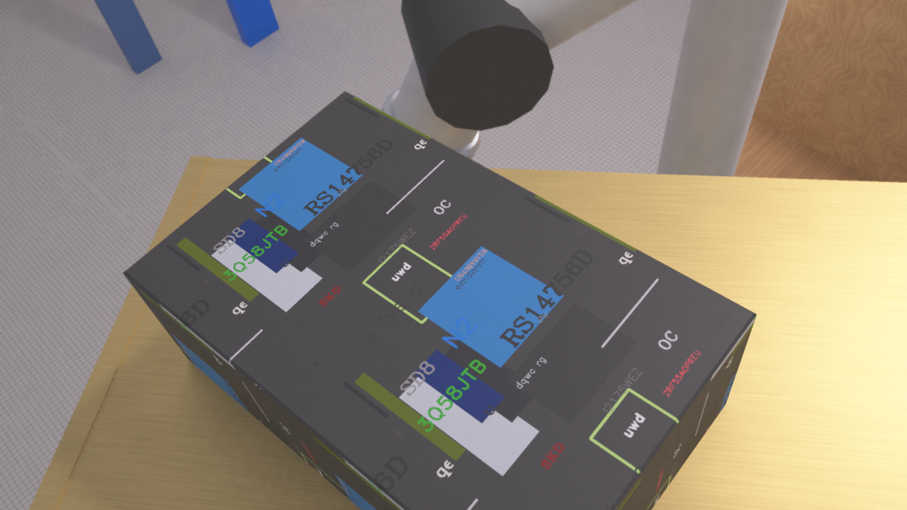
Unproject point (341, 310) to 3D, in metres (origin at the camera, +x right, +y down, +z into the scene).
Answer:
(-0.032, 0.016, 0.233)

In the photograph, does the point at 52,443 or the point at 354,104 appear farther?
the point at 52,443

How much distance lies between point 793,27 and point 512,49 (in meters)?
0.777

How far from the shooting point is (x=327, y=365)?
223 millimetres

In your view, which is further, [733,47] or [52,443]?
[52,443]

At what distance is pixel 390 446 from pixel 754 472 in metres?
0.117

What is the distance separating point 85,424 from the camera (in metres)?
0.284

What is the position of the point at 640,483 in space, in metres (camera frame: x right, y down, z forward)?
(0.047, 0.057, 0.202)

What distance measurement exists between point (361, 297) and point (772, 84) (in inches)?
43.69

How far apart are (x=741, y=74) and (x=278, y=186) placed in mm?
404

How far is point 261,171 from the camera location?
271 mm

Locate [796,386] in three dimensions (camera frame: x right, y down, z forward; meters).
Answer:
(0.111, 0.043, 0.263)

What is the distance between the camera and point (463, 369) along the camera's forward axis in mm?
218

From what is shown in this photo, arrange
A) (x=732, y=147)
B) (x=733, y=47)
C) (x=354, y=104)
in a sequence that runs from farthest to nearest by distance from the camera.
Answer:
(x=732, y=147) > (x=733, y=47) > (x=354, y=104)

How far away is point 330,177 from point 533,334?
8.9 cm

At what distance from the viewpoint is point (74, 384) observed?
200.2cm

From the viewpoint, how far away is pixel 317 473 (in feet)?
0.866

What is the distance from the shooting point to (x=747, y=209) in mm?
308

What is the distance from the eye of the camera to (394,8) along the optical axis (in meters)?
2.766

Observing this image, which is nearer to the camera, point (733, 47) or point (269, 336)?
point (269, 336)

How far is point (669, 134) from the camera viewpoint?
2.093 feet

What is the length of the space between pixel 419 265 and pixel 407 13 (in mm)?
328

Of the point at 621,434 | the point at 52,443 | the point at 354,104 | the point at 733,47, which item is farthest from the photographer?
the point at 52,443
